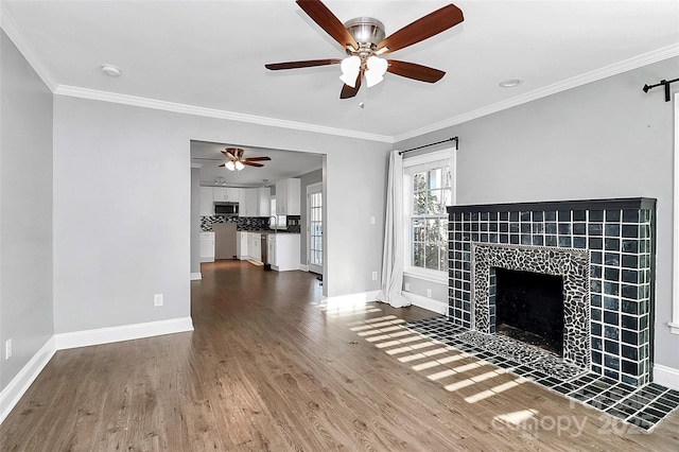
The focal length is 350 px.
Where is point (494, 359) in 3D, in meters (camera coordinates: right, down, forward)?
(1.40, 1.20, 3.15)

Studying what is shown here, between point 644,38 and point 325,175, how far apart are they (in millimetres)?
3554

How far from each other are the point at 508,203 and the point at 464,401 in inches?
86.1

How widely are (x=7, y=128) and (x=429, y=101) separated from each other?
3.59m

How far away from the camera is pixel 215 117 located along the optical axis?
4.14m

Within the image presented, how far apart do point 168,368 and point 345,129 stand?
12.0ft

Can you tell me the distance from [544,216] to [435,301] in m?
1.92

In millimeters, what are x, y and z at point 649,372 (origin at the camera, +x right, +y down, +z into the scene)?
(2378, 1126, 2689)

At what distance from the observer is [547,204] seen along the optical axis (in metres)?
3.23

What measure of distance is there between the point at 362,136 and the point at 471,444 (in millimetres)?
4171

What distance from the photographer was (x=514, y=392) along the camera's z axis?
2.56m

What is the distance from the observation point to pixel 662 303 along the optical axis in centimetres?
267

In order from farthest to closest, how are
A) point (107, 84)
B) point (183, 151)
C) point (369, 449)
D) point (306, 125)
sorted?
point (306, 125) → point (183, 151) → point (107, 84) → point (369, 449)

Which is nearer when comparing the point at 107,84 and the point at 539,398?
the point at 539,398

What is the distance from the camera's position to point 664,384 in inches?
104

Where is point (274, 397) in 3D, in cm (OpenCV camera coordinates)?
(-46, 121, 248)

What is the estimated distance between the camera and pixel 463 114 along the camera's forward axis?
4.23 metres

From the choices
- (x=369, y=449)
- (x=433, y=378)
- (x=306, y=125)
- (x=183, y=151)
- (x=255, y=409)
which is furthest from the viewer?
(x=306, y=125)

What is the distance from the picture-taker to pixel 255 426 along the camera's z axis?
7.00ft

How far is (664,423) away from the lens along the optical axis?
2.15 meters

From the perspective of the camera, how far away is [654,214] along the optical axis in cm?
269

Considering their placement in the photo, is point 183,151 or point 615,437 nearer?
point 615,437

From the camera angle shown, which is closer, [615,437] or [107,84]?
[615,437]
